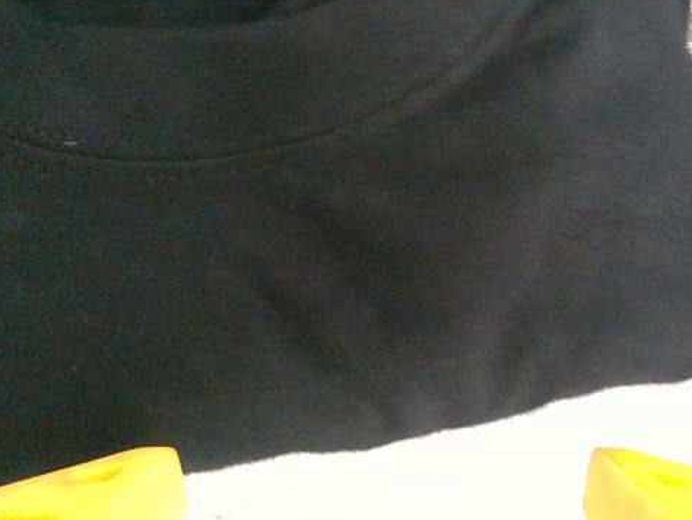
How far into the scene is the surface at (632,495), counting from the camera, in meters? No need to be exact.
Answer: Its depth is about 0.08 meters.
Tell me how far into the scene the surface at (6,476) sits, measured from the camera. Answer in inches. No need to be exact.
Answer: 4 inches, roughly.
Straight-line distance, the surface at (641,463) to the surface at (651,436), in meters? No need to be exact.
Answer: It comes to 0.16 meters.
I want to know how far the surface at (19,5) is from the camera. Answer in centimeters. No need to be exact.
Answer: 10 centimeters.
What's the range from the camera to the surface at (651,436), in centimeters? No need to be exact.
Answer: That's 21 centimeters.
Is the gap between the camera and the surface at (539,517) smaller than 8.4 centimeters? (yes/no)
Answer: No.
